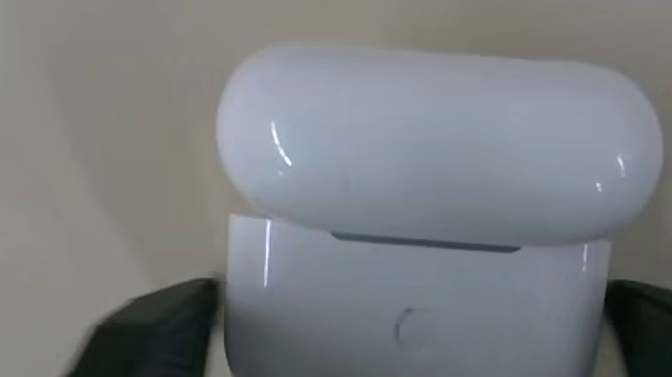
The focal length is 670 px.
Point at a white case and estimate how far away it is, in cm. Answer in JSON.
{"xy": [440, 143], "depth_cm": 7.3}
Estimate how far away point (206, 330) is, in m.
0.093
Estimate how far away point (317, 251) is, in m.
0.086
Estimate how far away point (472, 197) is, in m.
0.074
